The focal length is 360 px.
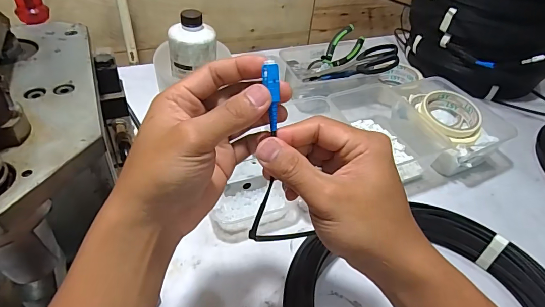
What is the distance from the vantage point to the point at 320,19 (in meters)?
0.960

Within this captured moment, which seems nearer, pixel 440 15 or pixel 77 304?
pixel 77 304

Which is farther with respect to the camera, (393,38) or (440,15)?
(393,38)

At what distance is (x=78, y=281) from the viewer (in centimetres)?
22.3

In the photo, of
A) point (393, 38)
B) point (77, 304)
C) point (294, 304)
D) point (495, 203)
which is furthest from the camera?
point (393, 38)

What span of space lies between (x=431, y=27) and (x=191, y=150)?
0.651m

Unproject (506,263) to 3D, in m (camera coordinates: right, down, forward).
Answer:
(0.267, 0.126, 0.414)

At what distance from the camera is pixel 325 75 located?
0.673 meters

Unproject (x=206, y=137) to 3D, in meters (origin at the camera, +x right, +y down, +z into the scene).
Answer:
(-0.041, -0.010, 0.223)

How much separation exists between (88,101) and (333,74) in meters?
0.479

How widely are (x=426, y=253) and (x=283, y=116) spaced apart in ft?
0.439

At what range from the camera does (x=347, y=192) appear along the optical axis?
23.0 cm

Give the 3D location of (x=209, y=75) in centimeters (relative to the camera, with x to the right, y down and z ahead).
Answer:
(-4.5, -5.6, 26.0)

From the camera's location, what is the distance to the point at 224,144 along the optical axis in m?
0.289

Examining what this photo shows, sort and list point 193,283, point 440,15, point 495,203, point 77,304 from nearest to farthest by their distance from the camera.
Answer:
point 77,304, point 193,283, point 495,203, point 440,15

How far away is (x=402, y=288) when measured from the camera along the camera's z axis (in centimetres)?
23.9

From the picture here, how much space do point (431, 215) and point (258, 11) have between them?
0.638 m

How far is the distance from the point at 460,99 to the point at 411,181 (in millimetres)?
165

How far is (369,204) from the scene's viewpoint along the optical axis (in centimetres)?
23.0

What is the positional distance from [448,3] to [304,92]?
1.015 feet

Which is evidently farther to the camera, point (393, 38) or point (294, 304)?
point (393, 38)

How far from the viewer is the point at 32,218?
0.716ft

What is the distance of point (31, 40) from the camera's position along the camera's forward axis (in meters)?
0.334
